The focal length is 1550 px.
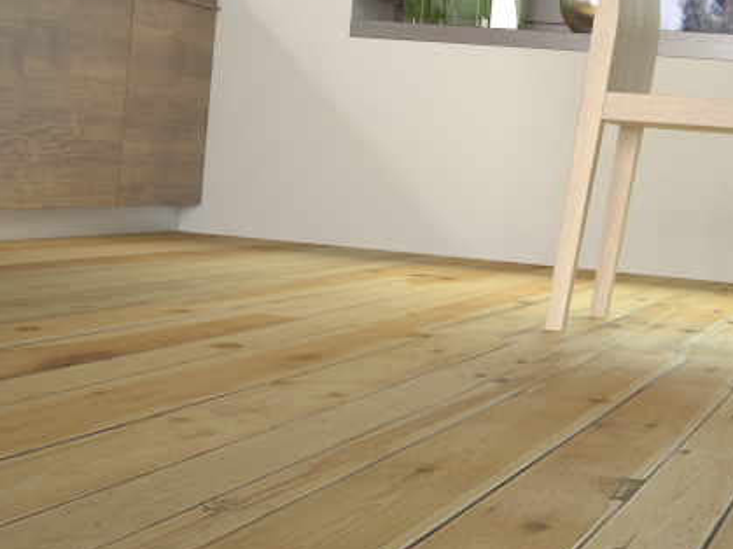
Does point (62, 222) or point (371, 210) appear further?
point (371, 210)

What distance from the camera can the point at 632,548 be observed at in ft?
4.07

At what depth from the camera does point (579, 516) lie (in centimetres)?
134

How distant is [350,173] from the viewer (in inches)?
187

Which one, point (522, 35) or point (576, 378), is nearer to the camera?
point (576, 378)

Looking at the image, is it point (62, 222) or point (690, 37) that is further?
point (690, 37)

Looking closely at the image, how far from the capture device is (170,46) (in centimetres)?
462

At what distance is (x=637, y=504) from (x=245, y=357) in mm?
903

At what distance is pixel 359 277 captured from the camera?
3.68 m

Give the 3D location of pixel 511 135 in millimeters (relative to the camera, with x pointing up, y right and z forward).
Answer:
(411, 428, 4575)

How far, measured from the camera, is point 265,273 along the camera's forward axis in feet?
11.8

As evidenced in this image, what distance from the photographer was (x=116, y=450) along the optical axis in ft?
4.98

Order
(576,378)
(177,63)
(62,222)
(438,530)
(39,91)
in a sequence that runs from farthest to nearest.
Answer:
(177,63) → (62,222) → (39,91) → (576,378) → (438,530)

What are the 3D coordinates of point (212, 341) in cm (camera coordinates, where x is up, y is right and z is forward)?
(-10, -22, 234)

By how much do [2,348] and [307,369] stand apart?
399 millimetres

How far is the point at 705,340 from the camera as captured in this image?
2.81m

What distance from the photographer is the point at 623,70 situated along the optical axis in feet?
9.27

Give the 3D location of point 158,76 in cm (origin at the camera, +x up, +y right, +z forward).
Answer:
(58, -60, 457)

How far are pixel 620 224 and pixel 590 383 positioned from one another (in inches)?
38.0

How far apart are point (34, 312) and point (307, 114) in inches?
90.9

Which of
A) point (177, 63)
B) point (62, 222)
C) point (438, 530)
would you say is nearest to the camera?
point (438, 530)

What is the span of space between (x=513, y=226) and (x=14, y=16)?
155 cm

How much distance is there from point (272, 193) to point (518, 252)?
80 centimetres
